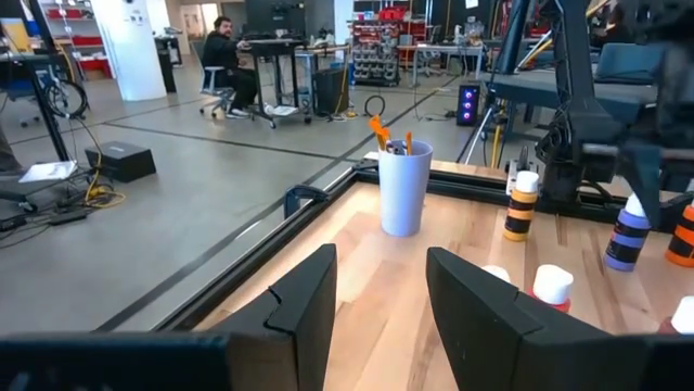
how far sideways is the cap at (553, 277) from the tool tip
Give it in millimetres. I'd say 155 millimetres to the right.
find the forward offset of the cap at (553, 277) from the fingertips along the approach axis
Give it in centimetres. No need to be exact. 15 centimetres along the approach axis.
